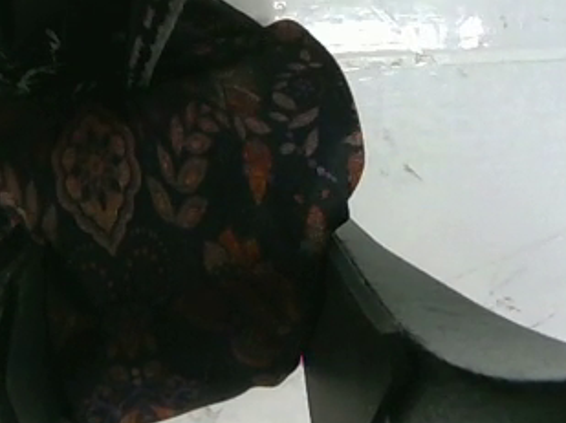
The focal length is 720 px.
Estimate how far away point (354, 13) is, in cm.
15.2
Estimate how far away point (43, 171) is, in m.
0.12
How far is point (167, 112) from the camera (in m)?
0.11
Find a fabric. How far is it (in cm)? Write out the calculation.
Location: (180, 202)
Opposite edges: (131, 94), (261, 385)
Size in pixels = sqrt((261 - 131)^2 + (385 - 94)^2) = 319 px
Physical size: about 5.1 cm
Distance = focal length * physical size / size in pixels = 720 * 5.1 / 319 = 11.5 cm
